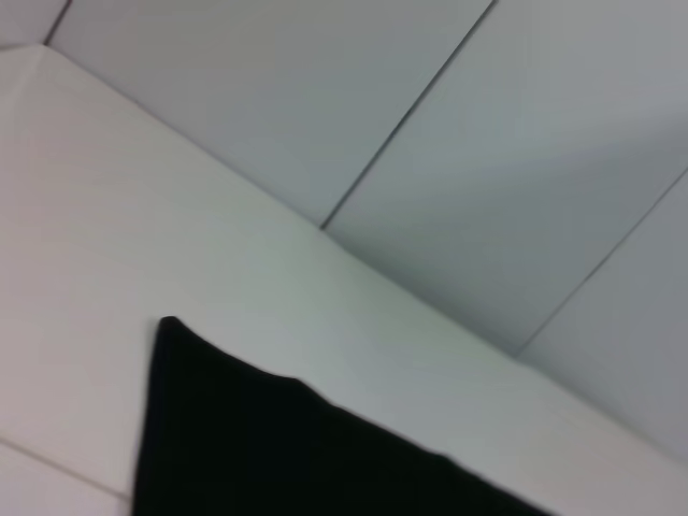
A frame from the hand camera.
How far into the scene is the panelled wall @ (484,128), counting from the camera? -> 81.9 centimeters
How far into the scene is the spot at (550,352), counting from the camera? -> 96.3 centimeters
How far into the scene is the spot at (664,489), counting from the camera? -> 85.1 centimeters
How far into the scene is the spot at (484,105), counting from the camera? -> 80.6 centimeters
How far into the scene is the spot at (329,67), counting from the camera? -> 76.1 centimeters
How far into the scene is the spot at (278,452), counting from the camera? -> 37.4 centimeters
